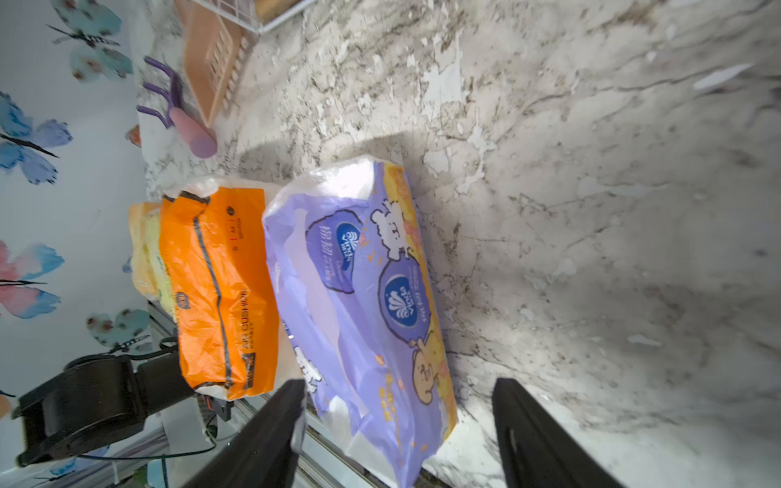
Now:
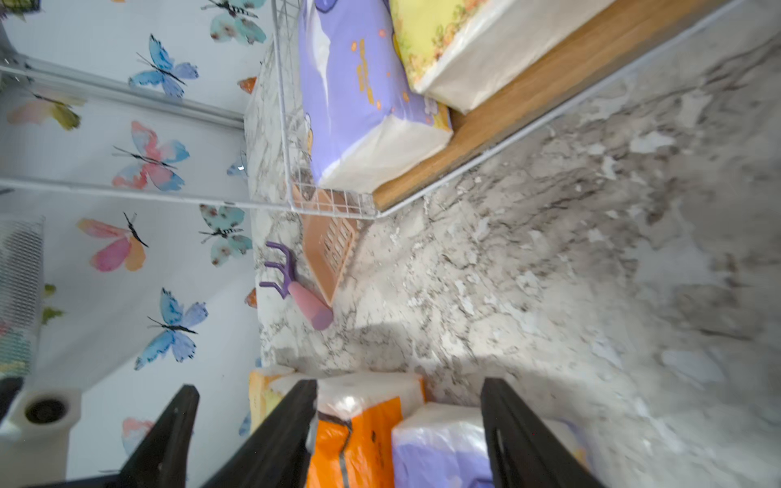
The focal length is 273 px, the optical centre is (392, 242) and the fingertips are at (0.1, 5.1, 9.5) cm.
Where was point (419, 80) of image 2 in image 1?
out of view
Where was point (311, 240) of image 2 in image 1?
[195, 57]
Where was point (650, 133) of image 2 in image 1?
out of view
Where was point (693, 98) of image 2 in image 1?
out of view
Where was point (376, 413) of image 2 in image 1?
[236, 195]
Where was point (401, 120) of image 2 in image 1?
out of view
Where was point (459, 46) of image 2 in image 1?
out of view
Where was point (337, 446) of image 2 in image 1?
[193, 215]
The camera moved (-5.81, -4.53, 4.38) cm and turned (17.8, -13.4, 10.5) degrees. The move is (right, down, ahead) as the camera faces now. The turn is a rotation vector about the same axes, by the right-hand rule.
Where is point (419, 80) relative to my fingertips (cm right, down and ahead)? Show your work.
Match in image 1: out of view, so can't triangulate
Estimated depth ≈ 12.7 cm
Right of the camera ≈ 1.3 cm
Down from the camera ≈ -7.0 cm
Offset = (right, down, depth) − fingertips = (1.3, -7.0, 12.7) − (0.1, 5.1, 9.5) = (1.2, -12.1, 3.2) cm
Between the fingers? no
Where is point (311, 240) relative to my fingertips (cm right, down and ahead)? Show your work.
Match in image 1: (195, 57)
Lens distortion: small, but non-square pixels can throw off triangulation
Estimated depth ≈ 31.6 cm
Right of the camera = (x − centre x) × depth / focal length = (311 − 392) × 31.6 / 273 = -9.4 cm
Down from the camera = (y − centre y) × depth / focal length = (240 − 242) × 31.6 / 273 = -0.2 cm
Offset = (right, down, depth) − fingertips = (-9.4, -0.2, 31.6) − (0.1, 5.1, 9.5) = (-9.5, -5.3, 22.1) cm
Between the fingers? no
